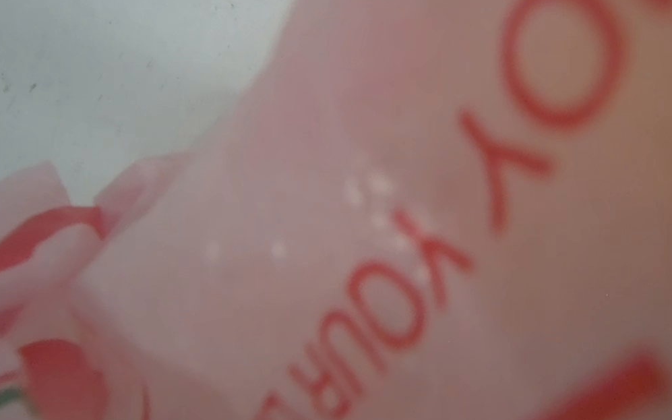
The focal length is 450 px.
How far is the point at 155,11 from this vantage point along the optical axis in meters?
0.157

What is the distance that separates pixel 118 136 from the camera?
6.17 inches

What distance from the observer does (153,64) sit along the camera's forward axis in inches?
6.07

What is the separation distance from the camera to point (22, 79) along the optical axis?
0.181m

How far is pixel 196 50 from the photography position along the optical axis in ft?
0.485

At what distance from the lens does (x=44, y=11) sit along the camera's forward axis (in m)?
0.181

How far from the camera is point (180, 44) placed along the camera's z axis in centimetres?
15.1
